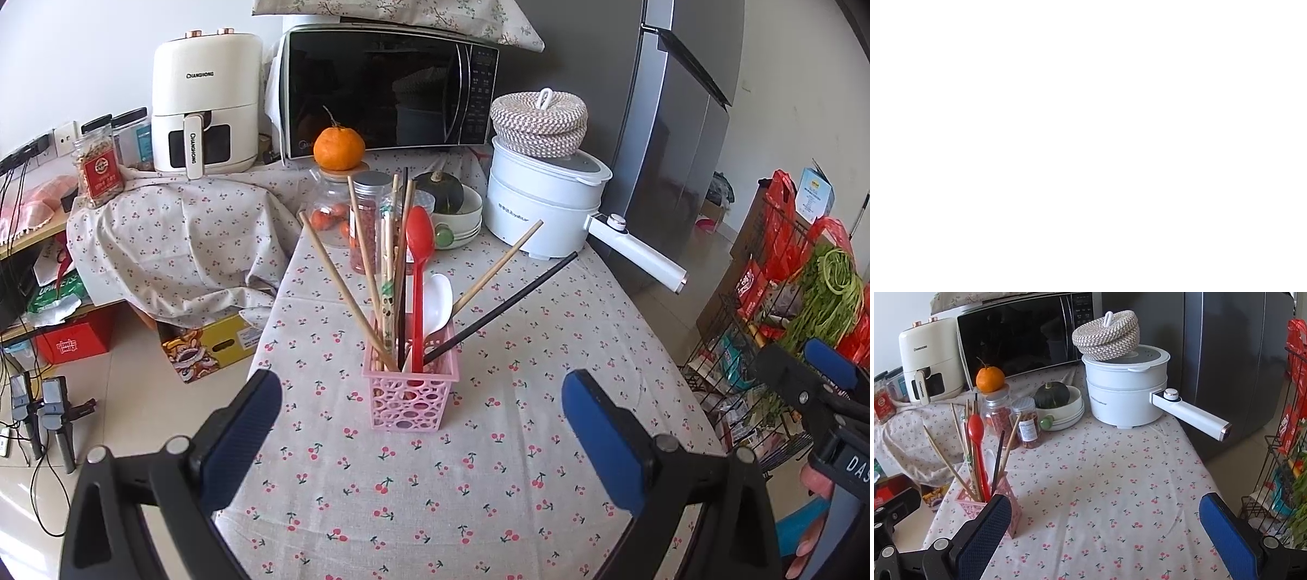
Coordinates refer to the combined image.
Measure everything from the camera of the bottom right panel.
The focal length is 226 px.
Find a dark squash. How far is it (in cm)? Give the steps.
Position in the image: (1052, 395)
Opposite edges: (1034, 395), (1070, 395)
Apparent size = 1070 - 1034 = 36 px
Physical size: about 10.8 cm
Distance = focal length * physical size / apparent size = 226 * 10.8 / 36 = 67.8 cm
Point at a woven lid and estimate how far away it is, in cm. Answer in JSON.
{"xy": [1106, 335], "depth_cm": 50.2}
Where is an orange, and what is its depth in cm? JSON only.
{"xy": [990, 380], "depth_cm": 56.5}
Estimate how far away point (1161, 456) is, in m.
0.540
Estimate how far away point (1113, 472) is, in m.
0.506
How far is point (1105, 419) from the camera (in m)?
0.646
